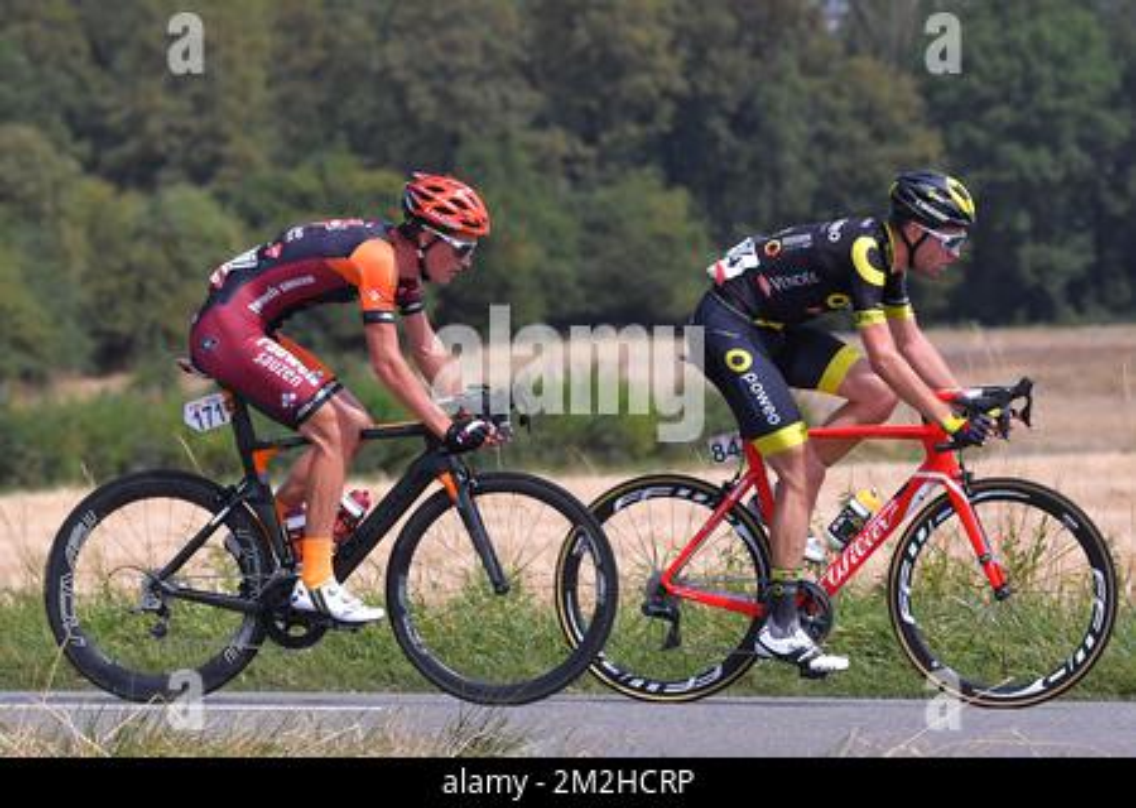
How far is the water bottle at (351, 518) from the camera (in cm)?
1743.7
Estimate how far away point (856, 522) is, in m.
17.89
